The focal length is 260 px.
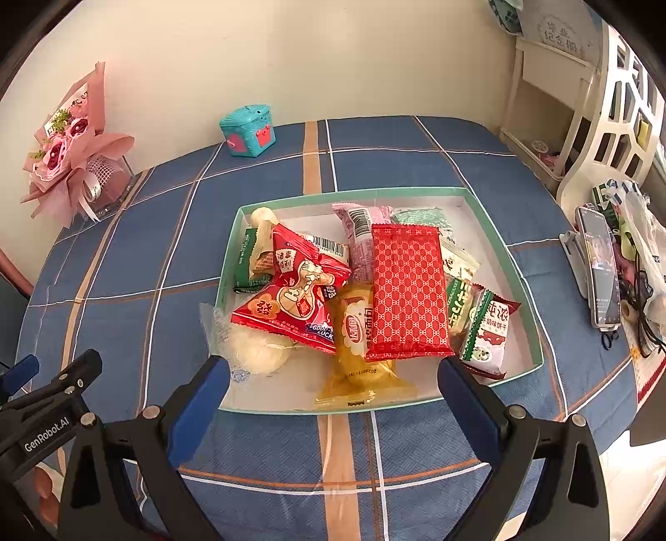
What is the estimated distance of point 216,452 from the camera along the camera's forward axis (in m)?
0.179

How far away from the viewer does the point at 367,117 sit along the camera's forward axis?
18.88 inches

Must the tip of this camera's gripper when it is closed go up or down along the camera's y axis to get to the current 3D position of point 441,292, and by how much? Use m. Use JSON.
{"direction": "up", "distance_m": 0.032}

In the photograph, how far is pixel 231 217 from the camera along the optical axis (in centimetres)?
33.3

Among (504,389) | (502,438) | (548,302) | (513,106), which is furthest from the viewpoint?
(513,106)

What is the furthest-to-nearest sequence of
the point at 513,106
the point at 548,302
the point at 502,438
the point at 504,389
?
the point at 513,106 > the point at 548,302 > the point at 504,389 > the point at 502,438

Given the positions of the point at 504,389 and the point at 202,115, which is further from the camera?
the point at 202,115

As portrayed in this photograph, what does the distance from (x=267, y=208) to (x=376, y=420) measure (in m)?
0.245

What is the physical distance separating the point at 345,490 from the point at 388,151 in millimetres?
464

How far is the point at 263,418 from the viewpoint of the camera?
19.6 cm

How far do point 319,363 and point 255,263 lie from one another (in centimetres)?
10.3

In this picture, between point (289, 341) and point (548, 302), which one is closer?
point (289, 341)

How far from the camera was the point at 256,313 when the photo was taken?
16.7 cm

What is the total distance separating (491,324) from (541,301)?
109 millimetres

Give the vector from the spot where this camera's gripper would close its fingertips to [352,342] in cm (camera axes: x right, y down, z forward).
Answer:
(1.3, 0.3, 4.6)

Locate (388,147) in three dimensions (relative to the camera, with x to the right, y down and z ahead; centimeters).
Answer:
(9.9, -24.1, 39.3)

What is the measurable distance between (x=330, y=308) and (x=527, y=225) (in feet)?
1.040

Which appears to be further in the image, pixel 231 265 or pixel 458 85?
pixel 458 85

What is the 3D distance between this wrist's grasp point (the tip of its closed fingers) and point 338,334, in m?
0.055

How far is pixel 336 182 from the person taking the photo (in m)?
0.349

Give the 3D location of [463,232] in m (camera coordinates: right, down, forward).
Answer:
(0.164, -0.067, 0.282)

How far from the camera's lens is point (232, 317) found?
0.164m

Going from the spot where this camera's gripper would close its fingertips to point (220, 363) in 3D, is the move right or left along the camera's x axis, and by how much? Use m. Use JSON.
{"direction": "left", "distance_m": 0.047}

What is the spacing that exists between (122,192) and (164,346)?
1.578 feet

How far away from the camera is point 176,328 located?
251mm

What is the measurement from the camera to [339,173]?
35.9cm

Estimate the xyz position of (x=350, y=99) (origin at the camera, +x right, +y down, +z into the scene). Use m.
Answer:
(0.039, -0.405, 0.446)
